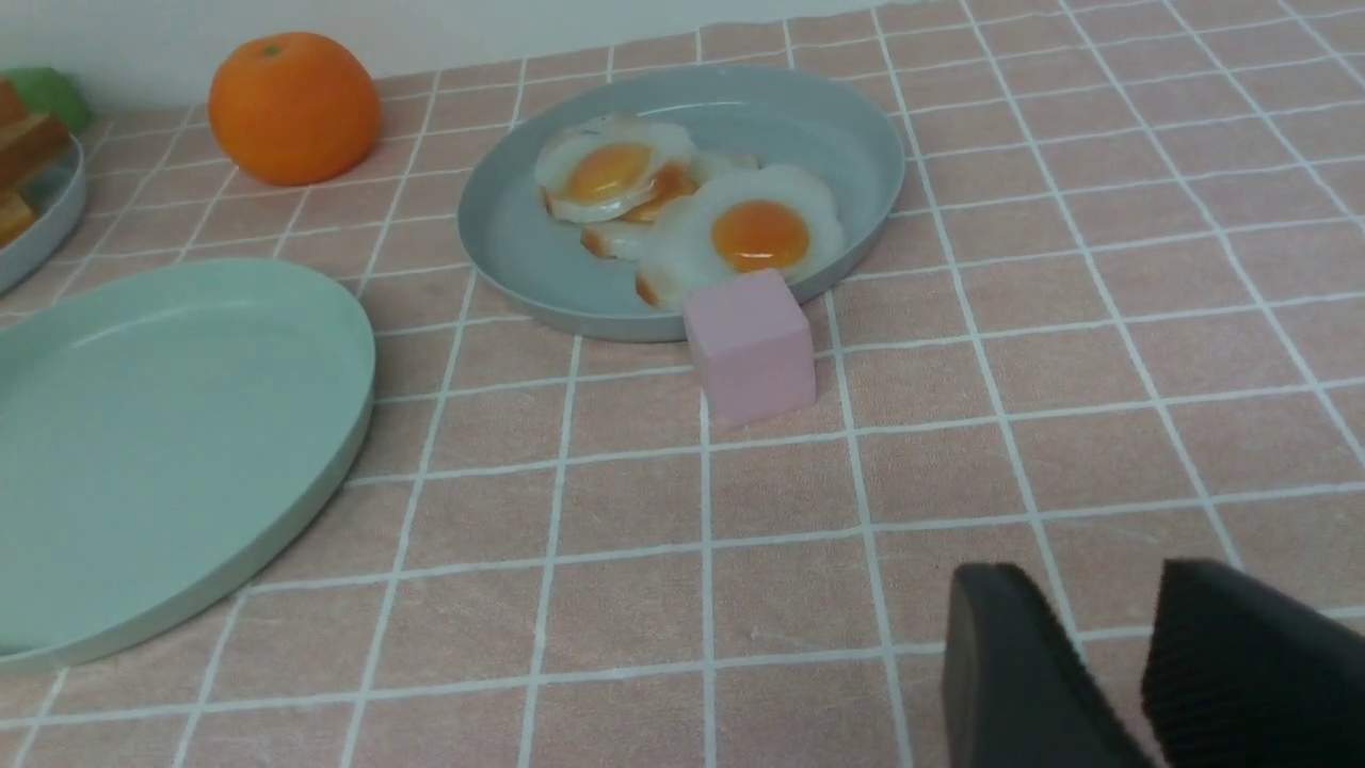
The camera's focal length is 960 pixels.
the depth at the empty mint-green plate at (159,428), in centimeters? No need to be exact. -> 36 cm
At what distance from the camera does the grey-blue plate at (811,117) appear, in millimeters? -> 446 mm
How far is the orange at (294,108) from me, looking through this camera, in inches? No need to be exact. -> 17 in
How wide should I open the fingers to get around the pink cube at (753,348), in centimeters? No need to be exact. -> 4 cm
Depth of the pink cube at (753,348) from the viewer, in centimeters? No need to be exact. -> 30 cm
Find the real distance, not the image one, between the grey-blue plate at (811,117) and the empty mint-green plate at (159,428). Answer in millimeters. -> 300 mm
